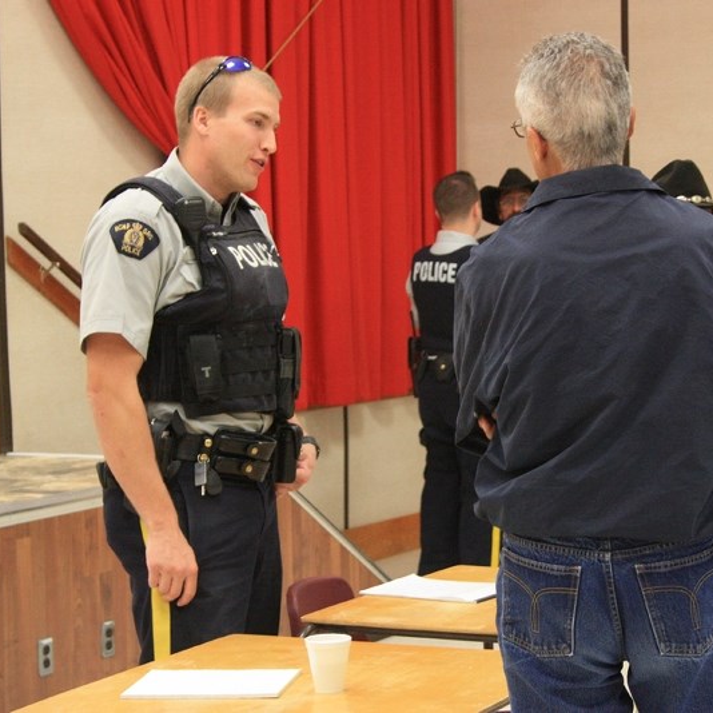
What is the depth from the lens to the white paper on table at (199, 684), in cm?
209.2
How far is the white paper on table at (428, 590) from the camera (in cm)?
298.6
